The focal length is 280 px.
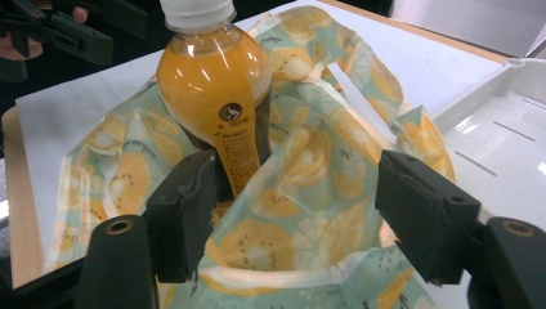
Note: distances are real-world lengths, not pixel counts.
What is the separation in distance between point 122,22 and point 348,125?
0.232m

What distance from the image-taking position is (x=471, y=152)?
0.814 feet

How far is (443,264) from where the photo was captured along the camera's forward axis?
7.1cm

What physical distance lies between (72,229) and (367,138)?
0.232 meters

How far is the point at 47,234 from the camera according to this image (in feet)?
0.769

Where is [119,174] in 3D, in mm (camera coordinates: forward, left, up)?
(152, 84, -11)

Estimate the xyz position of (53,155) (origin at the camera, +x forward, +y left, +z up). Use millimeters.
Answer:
(298, 235, -1)

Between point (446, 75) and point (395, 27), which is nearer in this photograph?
point (446, 75)

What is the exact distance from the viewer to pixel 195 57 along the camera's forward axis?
0.414 ft

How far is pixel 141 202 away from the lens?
0.145 meters

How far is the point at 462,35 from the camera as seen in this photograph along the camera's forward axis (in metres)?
1.486

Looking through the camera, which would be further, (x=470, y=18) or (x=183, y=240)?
(x=470, y=18)

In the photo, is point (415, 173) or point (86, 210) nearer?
point (415, 173)

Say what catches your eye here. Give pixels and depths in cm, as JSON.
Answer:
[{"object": "bottle", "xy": [215, 83], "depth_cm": 12.8}]

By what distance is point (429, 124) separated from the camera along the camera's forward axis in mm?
159

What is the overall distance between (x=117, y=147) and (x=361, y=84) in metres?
0.231

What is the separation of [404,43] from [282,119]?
28.8 centimetres

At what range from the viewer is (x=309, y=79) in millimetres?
201
